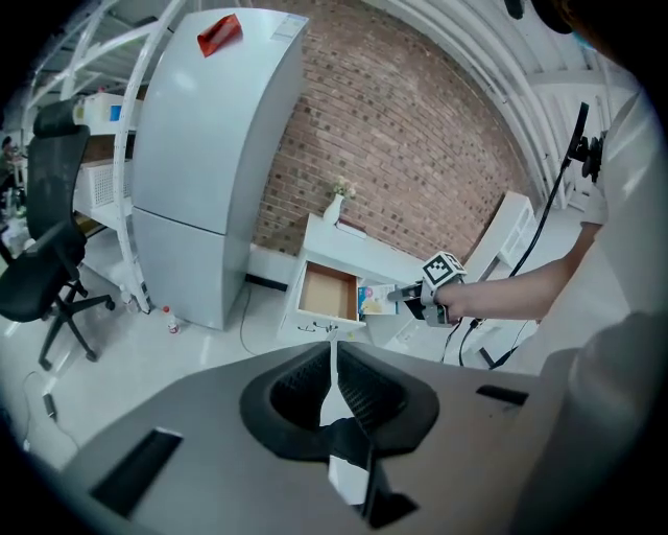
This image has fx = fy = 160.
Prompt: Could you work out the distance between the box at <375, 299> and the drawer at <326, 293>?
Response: 43.0 cm.

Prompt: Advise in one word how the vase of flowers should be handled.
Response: Gently

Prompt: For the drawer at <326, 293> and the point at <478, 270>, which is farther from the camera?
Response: The point at <478, 270>.

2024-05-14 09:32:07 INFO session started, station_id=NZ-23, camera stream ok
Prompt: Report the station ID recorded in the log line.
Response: Station ID NZ-23

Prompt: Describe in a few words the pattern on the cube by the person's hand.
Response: Black-and-white square marker pattern

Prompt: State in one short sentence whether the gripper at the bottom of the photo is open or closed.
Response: The gripper looks closed.

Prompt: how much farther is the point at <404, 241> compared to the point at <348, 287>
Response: 52.0 cm.

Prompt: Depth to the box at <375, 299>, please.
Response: 46.9 cm.

